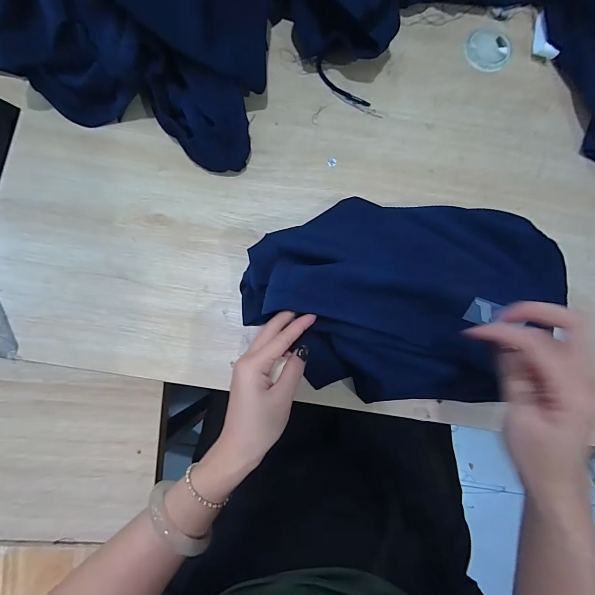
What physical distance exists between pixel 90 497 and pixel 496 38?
79.3 centimetres

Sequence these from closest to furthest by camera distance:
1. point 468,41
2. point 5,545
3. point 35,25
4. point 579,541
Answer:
point 579,541
point 35,25
point 5,545
point 468,41

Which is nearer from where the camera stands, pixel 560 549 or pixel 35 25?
pixel 560 549

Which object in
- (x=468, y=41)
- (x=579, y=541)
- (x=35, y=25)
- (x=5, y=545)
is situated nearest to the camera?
(x=579, y=541)

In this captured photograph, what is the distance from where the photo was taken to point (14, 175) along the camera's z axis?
1.333 feet

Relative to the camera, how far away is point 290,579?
0.923ft

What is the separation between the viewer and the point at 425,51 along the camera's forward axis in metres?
0.434

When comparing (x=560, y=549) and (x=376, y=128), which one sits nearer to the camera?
(x=560, y=549)

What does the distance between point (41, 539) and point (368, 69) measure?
722mm

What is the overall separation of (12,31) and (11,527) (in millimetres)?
560

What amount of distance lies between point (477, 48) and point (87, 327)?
0.617m

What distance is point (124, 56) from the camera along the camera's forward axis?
1.127 ft

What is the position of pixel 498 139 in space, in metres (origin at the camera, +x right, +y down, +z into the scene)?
(0.267, -0.209, 0.428)

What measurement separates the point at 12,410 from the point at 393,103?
630mm

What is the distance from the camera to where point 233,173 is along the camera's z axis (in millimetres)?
411

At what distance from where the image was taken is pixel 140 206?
0.402 meters

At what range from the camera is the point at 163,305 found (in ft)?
1.273

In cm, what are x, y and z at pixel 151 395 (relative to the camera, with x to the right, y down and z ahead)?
(-18.5, 12.4, 40.9)

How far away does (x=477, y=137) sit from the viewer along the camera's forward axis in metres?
0.426

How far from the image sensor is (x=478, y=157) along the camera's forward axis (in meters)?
0.420

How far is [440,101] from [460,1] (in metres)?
0.157

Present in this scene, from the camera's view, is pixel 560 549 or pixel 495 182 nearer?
pixel 560 549

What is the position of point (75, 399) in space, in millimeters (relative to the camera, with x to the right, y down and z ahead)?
(-280, 129, 407)
